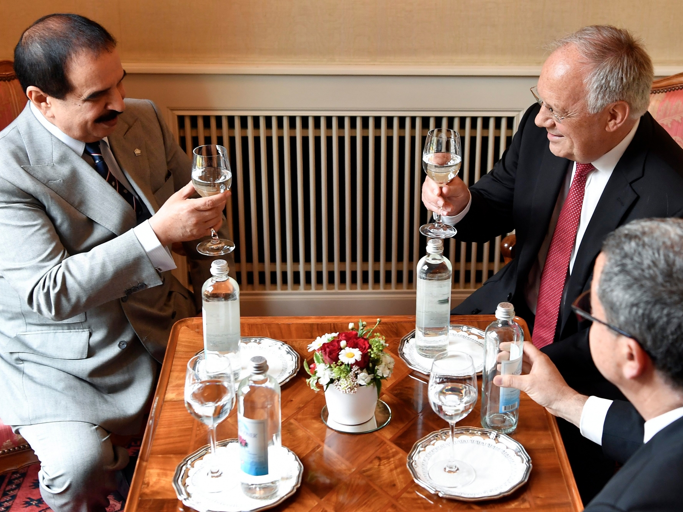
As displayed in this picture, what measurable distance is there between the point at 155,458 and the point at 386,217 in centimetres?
195

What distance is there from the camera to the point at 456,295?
125 inches

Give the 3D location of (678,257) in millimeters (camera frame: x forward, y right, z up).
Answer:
(935, 452, -3)

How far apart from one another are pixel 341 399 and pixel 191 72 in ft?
5.93

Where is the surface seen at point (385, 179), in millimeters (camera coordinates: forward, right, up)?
(2924, 186, 321)

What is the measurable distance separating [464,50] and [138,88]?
1.31m

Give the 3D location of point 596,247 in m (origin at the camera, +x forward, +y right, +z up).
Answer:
(1.81, 0.66, 0.02)

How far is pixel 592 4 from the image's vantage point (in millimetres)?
2718

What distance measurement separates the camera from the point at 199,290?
2.17 m

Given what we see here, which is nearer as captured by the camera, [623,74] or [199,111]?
[623,74]

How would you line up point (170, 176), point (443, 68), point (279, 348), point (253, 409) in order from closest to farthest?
point (253, 409) → point (279, 348) → point (170, 176) → point (443, 68)

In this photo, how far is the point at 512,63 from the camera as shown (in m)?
2.79

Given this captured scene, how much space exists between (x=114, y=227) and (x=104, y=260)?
6.5 inches

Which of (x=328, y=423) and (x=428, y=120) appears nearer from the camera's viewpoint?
(x=328, y=423)

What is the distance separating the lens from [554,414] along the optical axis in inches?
54.2

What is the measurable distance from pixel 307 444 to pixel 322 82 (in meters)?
1.79

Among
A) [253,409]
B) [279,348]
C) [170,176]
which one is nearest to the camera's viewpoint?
[253,409]

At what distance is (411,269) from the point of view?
3181mm

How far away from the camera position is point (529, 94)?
2.79 meters

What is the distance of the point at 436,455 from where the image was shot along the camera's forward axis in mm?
1270

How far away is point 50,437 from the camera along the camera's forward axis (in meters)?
1.68

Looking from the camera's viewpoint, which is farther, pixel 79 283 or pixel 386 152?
pixel 386 152

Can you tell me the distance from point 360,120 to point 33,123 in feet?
4.49
